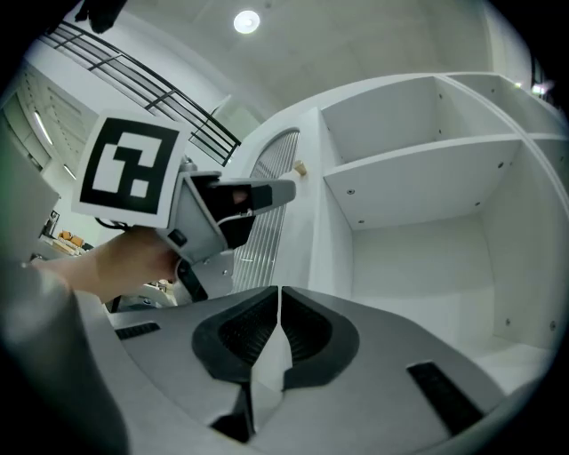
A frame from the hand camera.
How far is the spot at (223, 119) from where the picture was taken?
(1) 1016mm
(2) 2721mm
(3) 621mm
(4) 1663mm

2

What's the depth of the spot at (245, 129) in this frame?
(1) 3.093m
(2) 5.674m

1

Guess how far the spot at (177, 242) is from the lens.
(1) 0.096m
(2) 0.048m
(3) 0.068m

3

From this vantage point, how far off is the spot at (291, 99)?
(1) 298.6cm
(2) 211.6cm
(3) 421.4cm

1

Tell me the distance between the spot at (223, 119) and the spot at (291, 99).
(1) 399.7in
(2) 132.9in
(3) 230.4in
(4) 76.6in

4

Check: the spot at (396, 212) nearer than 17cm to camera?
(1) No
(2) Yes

1

